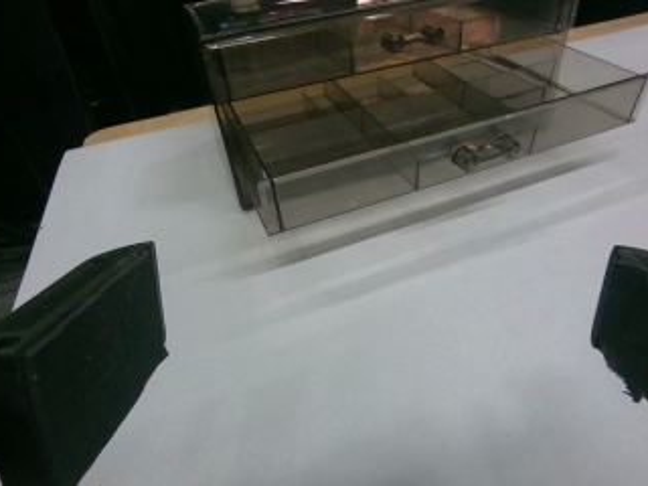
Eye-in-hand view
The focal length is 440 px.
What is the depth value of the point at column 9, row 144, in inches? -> Its depth is about 45.9 inches.
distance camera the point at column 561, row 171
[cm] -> Depth: 28.3 centimeters.
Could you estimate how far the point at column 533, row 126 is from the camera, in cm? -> Roughly 23.0 centimeters.
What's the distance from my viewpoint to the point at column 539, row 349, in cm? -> 18.2 centimeters or so.
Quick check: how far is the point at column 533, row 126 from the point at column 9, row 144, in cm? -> My estimate is 133.8 centimeters.
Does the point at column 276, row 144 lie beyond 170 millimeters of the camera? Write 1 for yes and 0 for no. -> 1
